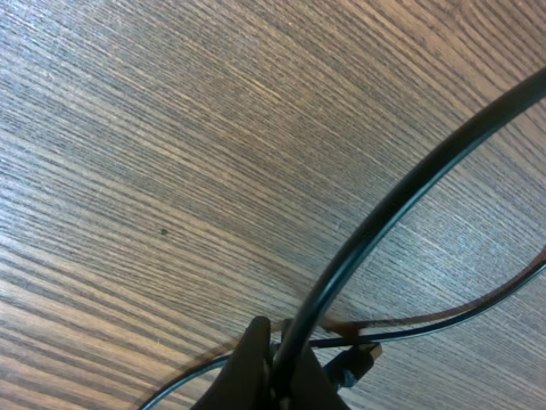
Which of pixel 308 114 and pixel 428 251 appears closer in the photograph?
pixel 308 114

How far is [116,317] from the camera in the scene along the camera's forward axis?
5.30 inches

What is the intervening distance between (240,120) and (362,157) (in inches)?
1.81

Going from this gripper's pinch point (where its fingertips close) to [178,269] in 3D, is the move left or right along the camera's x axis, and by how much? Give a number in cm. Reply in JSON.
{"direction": "left", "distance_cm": 3.5}

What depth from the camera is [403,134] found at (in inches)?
5.28

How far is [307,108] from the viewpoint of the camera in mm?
125

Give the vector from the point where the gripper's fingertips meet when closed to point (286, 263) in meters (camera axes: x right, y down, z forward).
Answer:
(0.005, -0.012, 0.046)

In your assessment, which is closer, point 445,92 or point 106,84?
point 106,84

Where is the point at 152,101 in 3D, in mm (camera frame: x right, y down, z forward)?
(-37, -32, 115)

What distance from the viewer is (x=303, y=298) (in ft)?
0.48

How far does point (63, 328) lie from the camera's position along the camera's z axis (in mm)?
132

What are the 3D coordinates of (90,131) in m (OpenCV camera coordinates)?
(-0.056, -0.023, 0.114)

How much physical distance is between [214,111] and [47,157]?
53 millimetres

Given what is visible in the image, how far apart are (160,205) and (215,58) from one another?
0.167 ft

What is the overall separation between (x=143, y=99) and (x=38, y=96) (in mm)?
30

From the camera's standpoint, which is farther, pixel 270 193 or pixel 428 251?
pixel 428 251

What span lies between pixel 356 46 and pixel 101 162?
9.1cm

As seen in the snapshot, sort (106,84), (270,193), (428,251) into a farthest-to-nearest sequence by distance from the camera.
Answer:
(428,251), (270,193), (106,84)

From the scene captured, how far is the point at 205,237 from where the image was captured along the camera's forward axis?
0.13m

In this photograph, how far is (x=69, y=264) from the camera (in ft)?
0.41

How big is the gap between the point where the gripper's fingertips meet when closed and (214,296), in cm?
5.0

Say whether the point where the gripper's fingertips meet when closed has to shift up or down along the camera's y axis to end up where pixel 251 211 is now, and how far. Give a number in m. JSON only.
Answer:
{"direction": "up", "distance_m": 0.032}

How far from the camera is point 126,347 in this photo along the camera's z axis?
139 millimetres

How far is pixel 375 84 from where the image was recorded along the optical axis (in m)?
0.13

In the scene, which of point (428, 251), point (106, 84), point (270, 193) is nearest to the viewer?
point (106, 84)

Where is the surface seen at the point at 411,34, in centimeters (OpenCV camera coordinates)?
(4.7, -5.8, 12.4)

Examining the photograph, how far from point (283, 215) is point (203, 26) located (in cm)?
6.7
